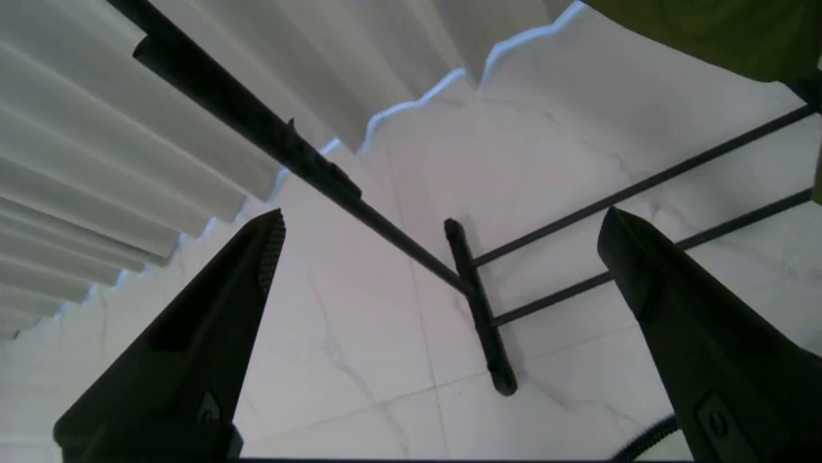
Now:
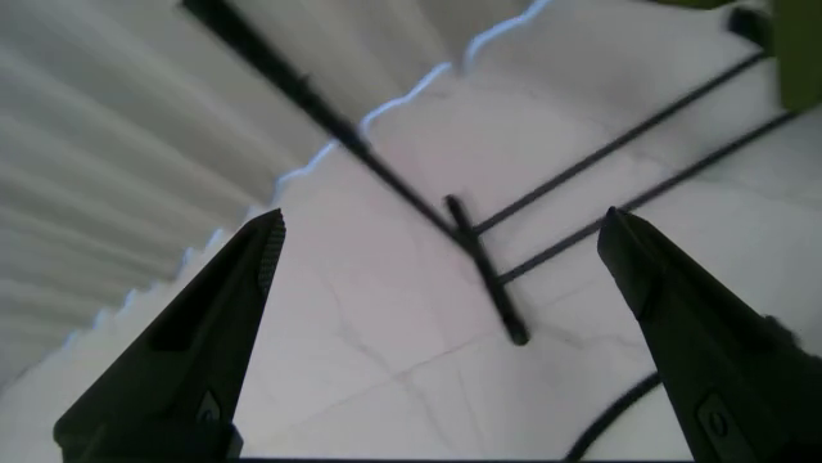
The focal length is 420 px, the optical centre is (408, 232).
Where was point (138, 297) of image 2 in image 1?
[130, 277]
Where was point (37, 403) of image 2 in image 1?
[29, 369]
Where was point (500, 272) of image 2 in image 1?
[495, 312]
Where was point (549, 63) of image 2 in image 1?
[573, 84]
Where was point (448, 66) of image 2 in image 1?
[463, 73]
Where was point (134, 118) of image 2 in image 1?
[127, 105]
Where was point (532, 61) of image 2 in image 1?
[555, 79]
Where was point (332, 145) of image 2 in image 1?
[334, 145]
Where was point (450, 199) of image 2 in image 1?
[450, 224]
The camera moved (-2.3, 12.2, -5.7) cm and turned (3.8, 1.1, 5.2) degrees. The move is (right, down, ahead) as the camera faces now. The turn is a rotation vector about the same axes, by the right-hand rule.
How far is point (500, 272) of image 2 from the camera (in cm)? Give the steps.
Same point in image 1: (495, 312)
Lens distortion: small
Without the rotation = (495, 312) rotated by (-3.8, -1.1, -5.2) degrees = (496, 333)
Shift in y = 333 - 272 = 61 px
Pixels from centre = 333 - 232 = 101 px
Depth = (focal length * move down - pixels from centre * move ahead) / shift = (420 * 12.2 - 101 * (-5.7)) / 61 = (5124 - (-575.7)) / 61 = 5699.7 / 61 = 93.4 cm
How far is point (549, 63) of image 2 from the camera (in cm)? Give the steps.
Same point in image 1: (573, 84)
Lens distortion: small
Without the rotation = (573, 84) rotated by (-3.8, -1.1, -5.2) degrees = (548, 102)
Shift in y = 102 - 63 = 39 px
Pixels from centre = 102 - 232 = -130 px
Depth = (focal length * move down - pixels from centre * move ahead) / shift = (420 * 12.2 - (-130) * (-5.7)) / 39 = (5124 - 741) / 39 = 4383 / 39 = 112.4 cm
